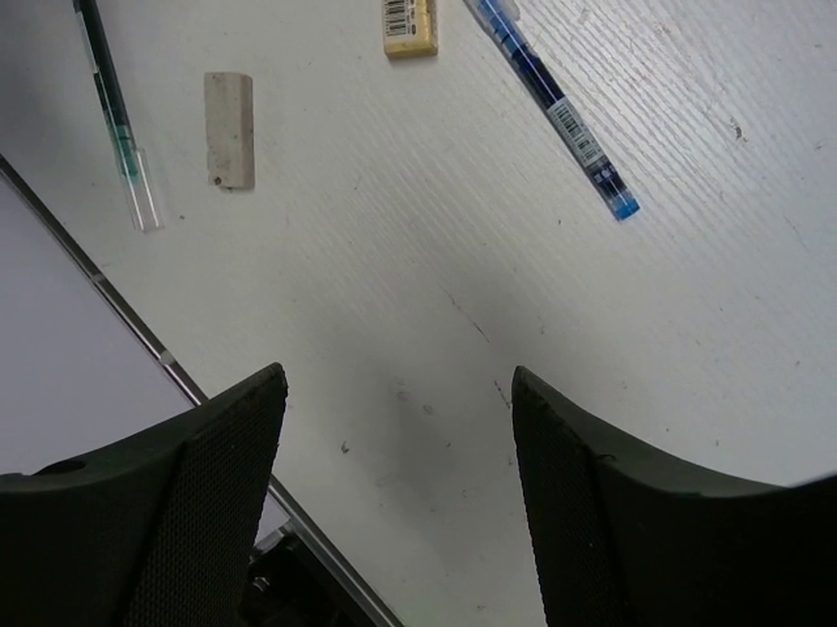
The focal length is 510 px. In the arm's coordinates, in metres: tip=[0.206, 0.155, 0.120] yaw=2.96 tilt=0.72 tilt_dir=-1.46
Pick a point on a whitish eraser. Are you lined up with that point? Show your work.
Whitish eraser: pixel (416, 39)
Where the gripper would land if lowered straight down: (461, 311)
Gap right in the picture ≈ -0.019 m
Gap up in the picture ≈ 0.121 m
Picture right, in the arm's axes = (cos(yaw), sin(yaw)) = (cos(2.96), sin(2.96)) = (-0.984, 0.181)
Picture up, in the arm's axes = (-sin(yaw), cos(yaw)) = (-0.181, -0.984)
Move = gap right · picture right + gap up · picture up = -0.019 · (-0.984, 0.181) + 0.121 · (-0.181, -0.984) = (-0.003, -0.123) m
New position = tip + move = (0.206, 0.155) + (-0.003, -0.123) = (0.203, 0.032) m
Length of the move = √((-0.003)² + (-0.123)²) = 0.123 m
Lined up (within 0.02 m)? 0.123 ≥ 0.02, so no
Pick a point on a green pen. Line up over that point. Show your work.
Green pen: pixel (147, 216)
Where the gripper would land if lowered straight down: (461, 311)
Gap right in the picture ≈ -0.179 m
Gap up in the picture ≈ 0.044 m
Picture right, in the arm's axes = (cos(yaw), sin(yaw)) = (cos(2.96), sin(2.96)) = (-0.984, 0.181)
Picture up, in the arm's axes = (-sin(yaw), cos(yaw)) = (-0.181, -0.984)
Move = gap right · picture right + gap up · picture up = -0.179 · (-0.984, 0.181) + 0.044 · (-0.181, -0.984) = (0.168, -0.076) m
New position = tip + move = (0.206, 0.155) + (0.168, -0.076) = (0.374, 0.079) m
Length of the move = √(0.168² + (-0.076)²) = 0.184 m
Already lined up (within 0.02 m)? 0.184 ≥ 0.02, so no
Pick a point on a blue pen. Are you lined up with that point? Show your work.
Blue pen: pixel (573, 131)
Where the gripper would land if lowered straight down: (461, 311)
Gap right in the picture ≈ 0.048 m
Gap up in the picture ≈ 0.081 m
Picture right, in the arm's axes = (cos(yaw), sin(yaw)) = (cos(2.96), sin(2.96)) = (-0.984, 0.181)
Picture up, in the arm's axes = (-sin(yaw), cos(yaw)) = (-0.181, -0.984)
Move = gap right · picture right + gap up · picture up = 0.048 · (-0.984, 0.181) + 0.081 · (-0.181, -0.984) = (-0.062, -0.071) m
New position = tip + move = (0.206, 0.155) + (-0.062, -0.071) = (0.144, 0.084) m
Length of the move = √((-0.062)² + (-0.071)²) = 0.094 m
Lined up (within 0.02 m)? 0.094 ≥ 0.02, so no
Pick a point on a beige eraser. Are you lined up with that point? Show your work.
Beige eraser: pixel (228, 90)
Where the gripper would land if lowered straight down: (461, 311)
Gap right in the picture ≈ -0.114 m
Gap up in the picture ≈ 0.105 m
Picture right, in the arm's axes = (cos(yaw), sin(yaw)) = (cos(2.96), sin(2.96)) = (-0.984, 0.181)
Picture up, in the arm's axes = (-sin(yaw), cos(yaw)) = (-0.181, -0.984)
Move = gap right · picture right + gap up · picture up = -0.114 · (-0.984, 0.181) + 0.105 · (-0.181, -0.984) = (0.093, -0.124) m
New position = tip + move = (0.206, 0.155) + (0.093, -0.124) = (0.299, 0.031) m
Length of the move = √(0.093² + (-0.124)²) = 0.155 m
Lined up (within 0.02 m)? 0.155 ≥ 0.02, so no
